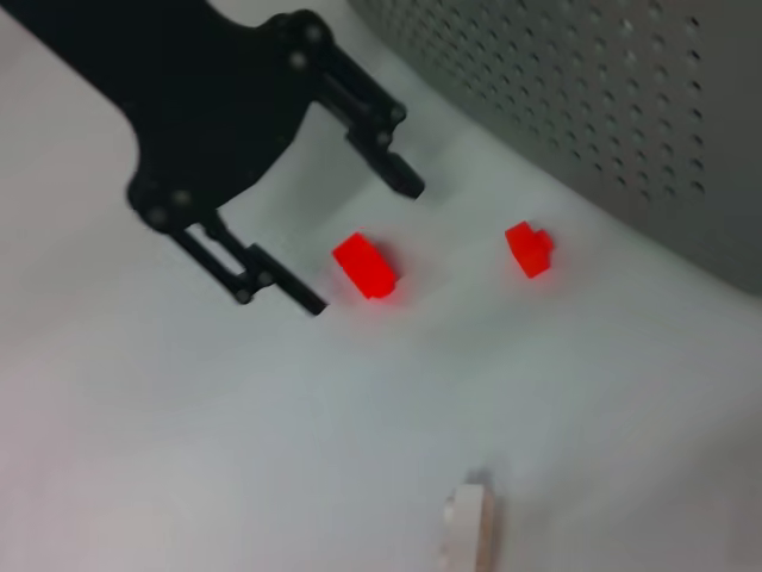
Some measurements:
1. How wide does the larger red faceted block at (355,255) measure, in metres?
About 0.017 meters.
